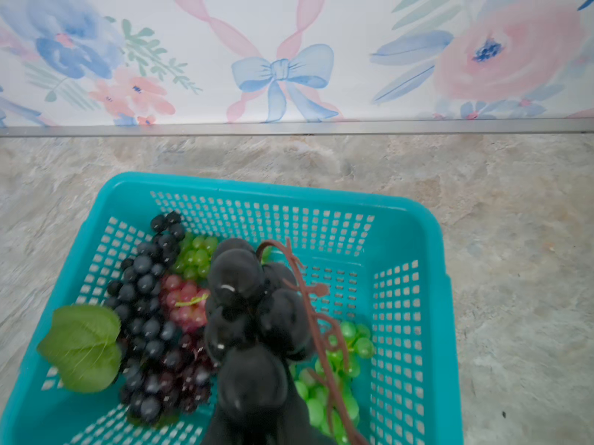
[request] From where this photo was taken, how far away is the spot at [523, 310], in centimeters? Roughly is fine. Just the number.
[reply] 31
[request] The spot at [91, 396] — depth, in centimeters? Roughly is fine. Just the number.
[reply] 23
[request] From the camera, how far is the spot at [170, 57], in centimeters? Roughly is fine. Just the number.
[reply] 31
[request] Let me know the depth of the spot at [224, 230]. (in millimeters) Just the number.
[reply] 298
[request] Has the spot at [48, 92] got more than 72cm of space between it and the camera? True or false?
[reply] False
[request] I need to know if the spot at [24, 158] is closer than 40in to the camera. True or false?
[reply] True
